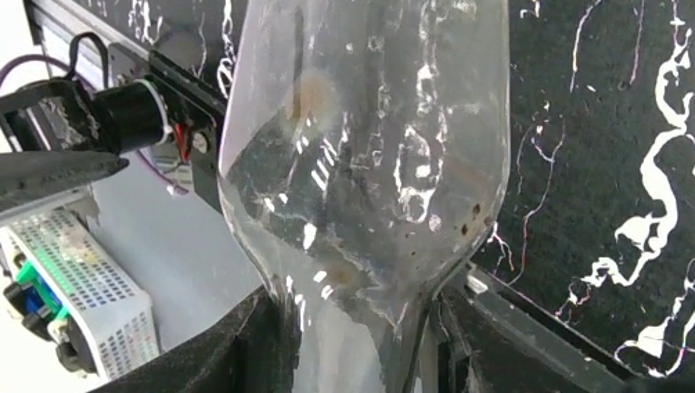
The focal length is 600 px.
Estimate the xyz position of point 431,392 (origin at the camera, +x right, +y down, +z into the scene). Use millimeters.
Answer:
(18, 42, 126)

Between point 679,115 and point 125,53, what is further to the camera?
point 125,53

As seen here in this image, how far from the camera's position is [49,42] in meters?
0.801

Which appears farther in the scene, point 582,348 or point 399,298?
point 582,348

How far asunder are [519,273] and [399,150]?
256mm

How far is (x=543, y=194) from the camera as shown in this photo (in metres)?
0.318

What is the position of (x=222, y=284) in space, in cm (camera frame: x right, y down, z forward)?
(-13.9, 9.9, 68.1)

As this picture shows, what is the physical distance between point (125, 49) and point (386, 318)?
1.971ft

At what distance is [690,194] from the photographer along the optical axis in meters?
0.259

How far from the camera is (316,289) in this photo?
4.54 inches

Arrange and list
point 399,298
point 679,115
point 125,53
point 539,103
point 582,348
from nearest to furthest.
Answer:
1. point 399,298
2. point 679,115
3. point 539,103
4. point 582,348
5. point 125,53

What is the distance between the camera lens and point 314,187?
0.371 feet

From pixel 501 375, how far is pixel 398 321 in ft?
0.118

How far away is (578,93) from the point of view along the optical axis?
28.3cm

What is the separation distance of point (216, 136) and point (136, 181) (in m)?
0.249

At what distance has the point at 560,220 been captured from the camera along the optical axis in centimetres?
31.6

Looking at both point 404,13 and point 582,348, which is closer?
point 404,13

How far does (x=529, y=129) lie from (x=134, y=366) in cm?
79.7

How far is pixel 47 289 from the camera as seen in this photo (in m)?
0.953

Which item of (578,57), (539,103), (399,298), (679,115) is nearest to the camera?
(399,298)

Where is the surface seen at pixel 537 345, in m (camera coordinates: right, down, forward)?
(0.118, 0.092, 0.360)

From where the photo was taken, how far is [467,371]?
8.7 cm

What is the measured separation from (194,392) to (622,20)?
0.248 m
